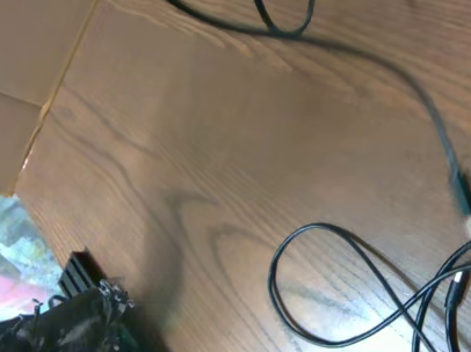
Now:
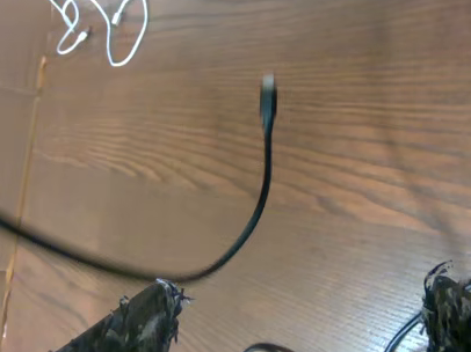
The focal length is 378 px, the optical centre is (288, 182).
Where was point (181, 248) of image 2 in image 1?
[259, 124]
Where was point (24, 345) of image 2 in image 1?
[46, 180]
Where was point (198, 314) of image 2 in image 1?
[260, 186]
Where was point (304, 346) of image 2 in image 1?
[370, 234]
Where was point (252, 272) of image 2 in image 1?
[334, 160]
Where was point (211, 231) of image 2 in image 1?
[299, 115]
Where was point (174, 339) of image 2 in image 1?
[226, 203]
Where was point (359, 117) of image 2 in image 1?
out of view
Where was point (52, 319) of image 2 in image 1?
[86, 162]
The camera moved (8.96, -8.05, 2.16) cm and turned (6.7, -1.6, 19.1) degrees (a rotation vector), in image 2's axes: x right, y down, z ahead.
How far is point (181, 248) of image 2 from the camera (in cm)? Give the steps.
Same point in image 1: (259, 124)
Lens distortion: small
Without the rotation = (259, 124) rotated by (-6.7, 1.6, -19.1) degrees = (260, 179)
Parallax in x = 260 - 181 = 79 px
Pixels from centre = 260 - 288 = -28 px
Depth = (focal length · move right - pixels from centre · move ahead) / parallax = (378 · 8.96 - (-28) · 2.16) / 79 = (3386.88 - (-60.48)) / 79 = 3447.36 / 79 = 43.6 cm
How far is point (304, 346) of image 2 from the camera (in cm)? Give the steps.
Same point in image 1: (370, 234)
Lens distortion: small
Without the rotation = (370, 234) rotated by (-6.7, 1.6, -19.1) degrees = (403, 247)
Parallax in x = 403 - 304 = 99 px
Pixels from centre = 403 - 288 = 115 px
Depth = (focal length · move right - pixels from centre · move ahead) / parallax = (378 · 8.96 - 115 · 2.16) / 99 = (3386.88 - 248.4) / 99 = 3138.48 / 99 = 31.7 cm
